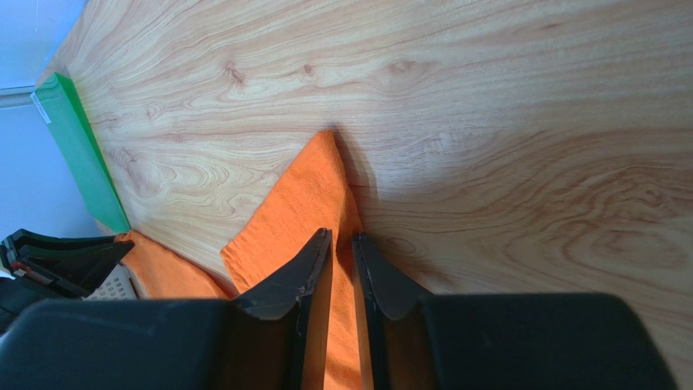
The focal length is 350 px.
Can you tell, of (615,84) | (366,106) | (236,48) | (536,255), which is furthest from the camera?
(236,48)

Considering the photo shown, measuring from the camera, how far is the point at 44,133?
715 mm

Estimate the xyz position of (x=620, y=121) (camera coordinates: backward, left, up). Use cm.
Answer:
(-7.7, -6.2, 1.6)

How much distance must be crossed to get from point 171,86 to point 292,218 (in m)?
0.135

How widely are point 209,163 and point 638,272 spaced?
0.736 ft

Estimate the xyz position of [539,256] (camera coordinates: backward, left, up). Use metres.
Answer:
(-0.101, -0.057, -0.018)

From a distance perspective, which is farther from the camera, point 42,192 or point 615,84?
point 42,192

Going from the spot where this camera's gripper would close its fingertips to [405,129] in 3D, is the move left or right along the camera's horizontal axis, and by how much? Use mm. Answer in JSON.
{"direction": "right", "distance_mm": 22}

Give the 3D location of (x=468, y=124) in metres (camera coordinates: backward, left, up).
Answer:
(-0.102, -0.037, 0.020)

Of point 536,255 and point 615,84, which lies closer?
point 615,84

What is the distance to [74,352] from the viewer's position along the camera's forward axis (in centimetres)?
3.1

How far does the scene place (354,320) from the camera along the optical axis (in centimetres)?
17.6

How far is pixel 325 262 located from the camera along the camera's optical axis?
0.365ft

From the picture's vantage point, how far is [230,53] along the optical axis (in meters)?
0.173

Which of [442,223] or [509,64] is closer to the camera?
[509,64]

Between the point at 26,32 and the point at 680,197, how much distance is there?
1.754ft

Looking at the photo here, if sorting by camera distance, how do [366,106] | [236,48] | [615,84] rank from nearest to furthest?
[615,84]
[366,106]
[236,48]

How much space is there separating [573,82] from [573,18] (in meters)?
0.014

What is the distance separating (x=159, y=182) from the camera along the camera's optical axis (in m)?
0.325

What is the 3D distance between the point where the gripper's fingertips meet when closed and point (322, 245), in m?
0.030

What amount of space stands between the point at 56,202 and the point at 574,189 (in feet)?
3.056

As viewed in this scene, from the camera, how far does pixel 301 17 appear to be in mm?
132

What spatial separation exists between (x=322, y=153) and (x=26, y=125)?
0.846 metres

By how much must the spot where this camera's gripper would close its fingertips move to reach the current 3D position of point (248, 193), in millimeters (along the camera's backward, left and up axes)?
(-61, 56, 17)

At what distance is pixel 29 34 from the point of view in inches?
14.93

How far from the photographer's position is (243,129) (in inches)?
7.42

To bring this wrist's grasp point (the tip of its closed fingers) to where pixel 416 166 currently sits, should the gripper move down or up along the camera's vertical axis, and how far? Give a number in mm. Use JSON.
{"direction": "up", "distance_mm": 27}
